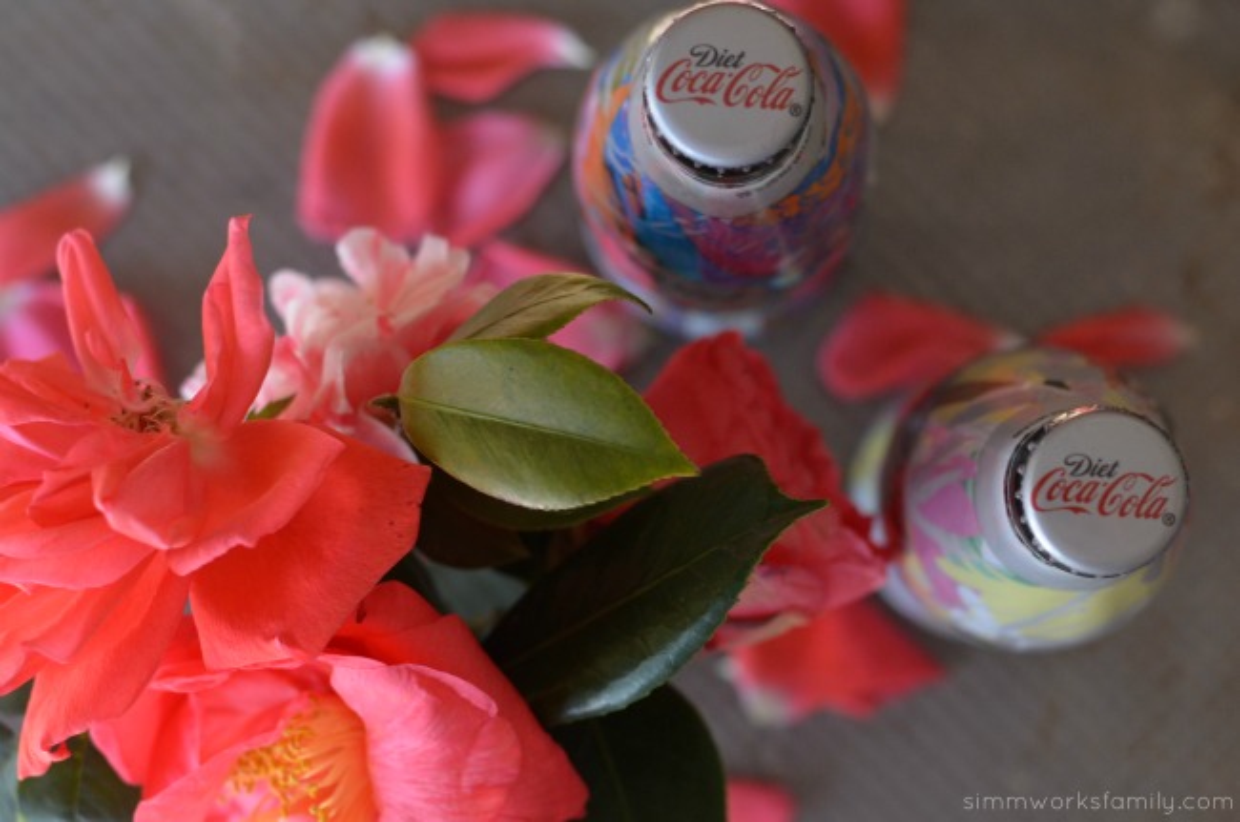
camera depth of the silver bottle cap at pixel 1097,493 ... 300 mm
camera depth of point 304,405 ... 288 mm
camera depth of the green leaf at pixel 643,594 ... 296 mm
camera depth of the coca-cola script logo at pixel 727,81 ... 298 mm
camera depth of the colorful tie-dye bottle wrapper at pixel 1025,502 ... 303 mm
